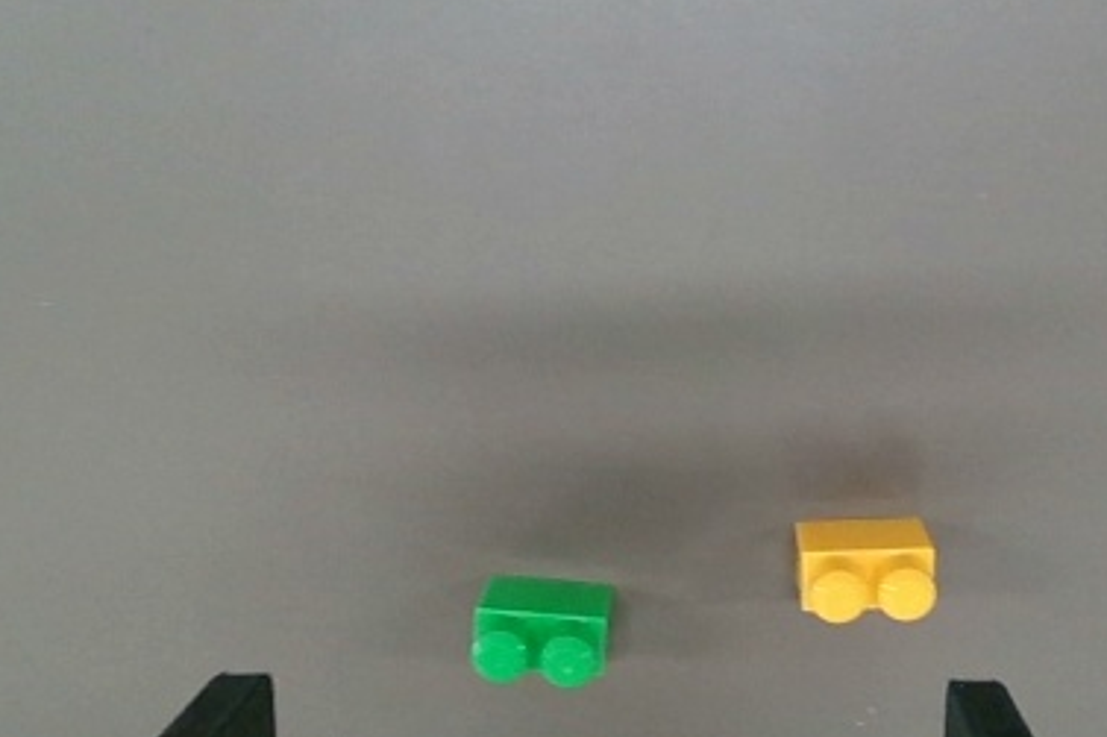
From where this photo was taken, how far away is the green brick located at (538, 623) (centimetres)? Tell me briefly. Measured from the camera, the green brick located at (538, 623) is 53.7 centimetres away.
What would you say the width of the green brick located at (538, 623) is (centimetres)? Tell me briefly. Width-wise, the green brick located at (538, 623) comes in at 4.4 centimetres.
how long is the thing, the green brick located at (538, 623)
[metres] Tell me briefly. The estimated length of the green brick located at (538, 623) is 0.062 metres.
